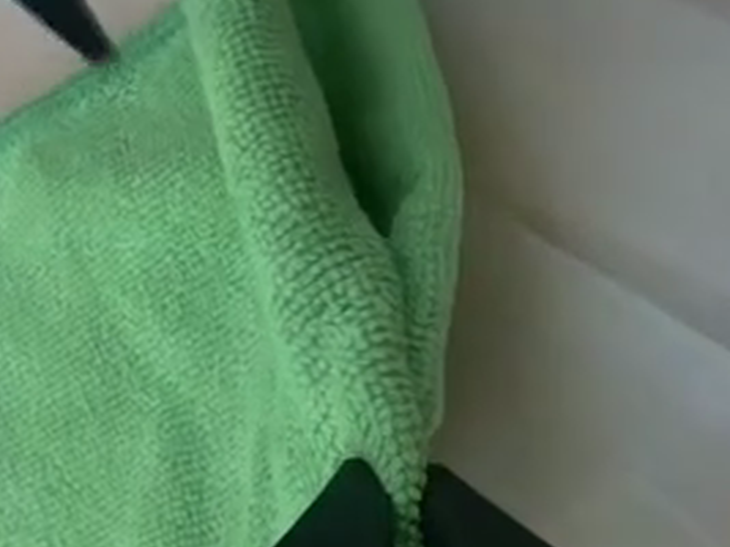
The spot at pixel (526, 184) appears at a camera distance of 164 millimetres.
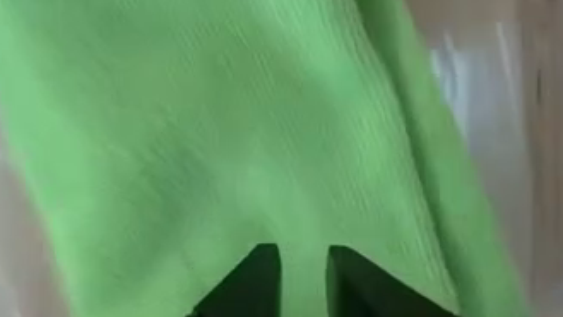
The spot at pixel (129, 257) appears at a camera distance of 136 millimetres.
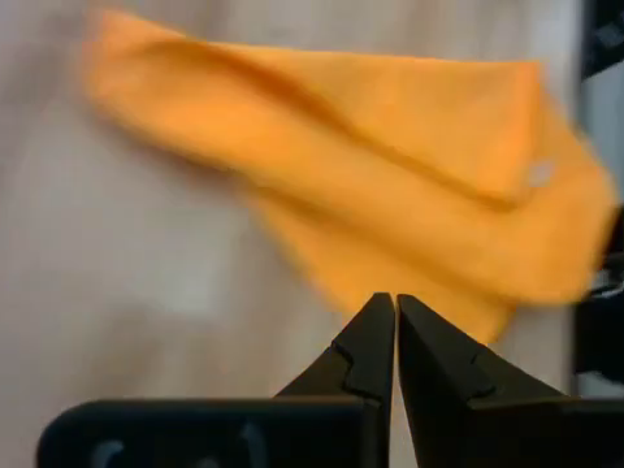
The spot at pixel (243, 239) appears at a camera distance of 216 millimetres.
